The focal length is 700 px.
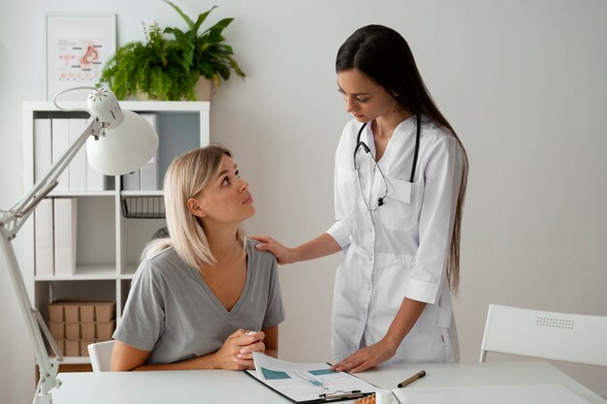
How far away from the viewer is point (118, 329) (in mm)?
1715

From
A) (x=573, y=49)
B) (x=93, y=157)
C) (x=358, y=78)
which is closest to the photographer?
(x=93, y=157)

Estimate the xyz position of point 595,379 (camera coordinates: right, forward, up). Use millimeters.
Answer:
(1501, 3607, -911)

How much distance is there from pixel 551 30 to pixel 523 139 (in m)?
0.55

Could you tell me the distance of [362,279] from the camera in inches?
79.5

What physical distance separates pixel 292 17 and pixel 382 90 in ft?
5.44

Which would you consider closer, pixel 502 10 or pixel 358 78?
pixel 358 78

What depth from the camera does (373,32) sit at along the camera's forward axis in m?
1.80

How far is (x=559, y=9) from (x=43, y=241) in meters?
2.67

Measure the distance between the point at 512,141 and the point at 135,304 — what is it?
236cm

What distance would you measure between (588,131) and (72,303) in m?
2.63

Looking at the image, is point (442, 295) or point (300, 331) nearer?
point (442, 295)

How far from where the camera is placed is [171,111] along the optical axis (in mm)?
3096

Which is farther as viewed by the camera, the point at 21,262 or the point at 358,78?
the point at 21,262

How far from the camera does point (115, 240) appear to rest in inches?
127

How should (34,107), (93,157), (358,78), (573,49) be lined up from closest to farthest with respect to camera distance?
(93,157) < (358,78) < (34,107) < (573,49)

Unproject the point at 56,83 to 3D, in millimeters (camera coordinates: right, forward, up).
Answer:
(-1138, 3240, 546)

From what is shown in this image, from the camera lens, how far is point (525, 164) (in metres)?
3.53

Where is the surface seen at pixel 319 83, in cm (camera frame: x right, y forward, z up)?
(8, 338, 57)

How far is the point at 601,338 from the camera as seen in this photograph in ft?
6.50

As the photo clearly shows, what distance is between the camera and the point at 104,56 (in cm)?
325

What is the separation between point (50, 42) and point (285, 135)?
1.16m

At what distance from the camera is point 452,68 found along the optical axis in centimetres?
344
